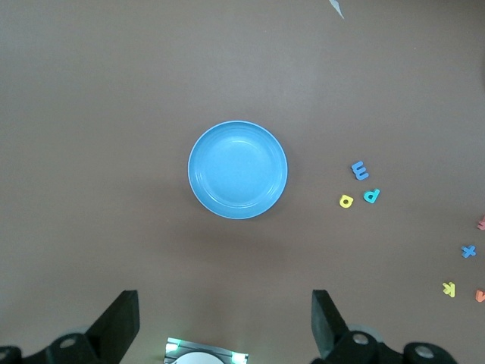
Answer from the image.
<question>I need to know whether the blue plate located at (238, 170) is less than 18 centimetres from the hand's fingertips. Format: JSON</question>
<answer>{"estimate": false}</answer>
